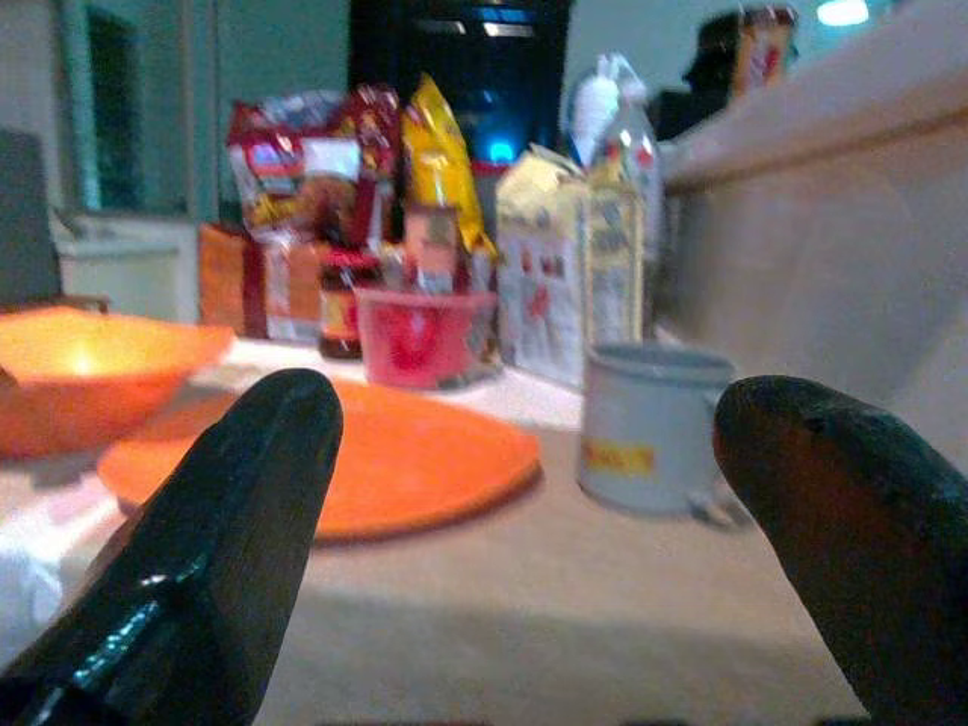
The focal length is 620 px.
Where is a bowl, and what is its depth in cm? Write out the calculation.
Pixel: (425, 341)
Opposite edges: (360, 337), (492, 337)
Size in the image = 492 − 360 = 132 px
Actual size ≈ 12.1 cm
Depth = focal length × actual size / size in the image = 620 × 12.1 / 132 = 56.8 cm
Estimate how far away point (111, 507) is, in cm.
30.2
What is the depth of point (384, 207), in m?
0.674
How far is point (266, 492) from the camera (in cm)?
7.0
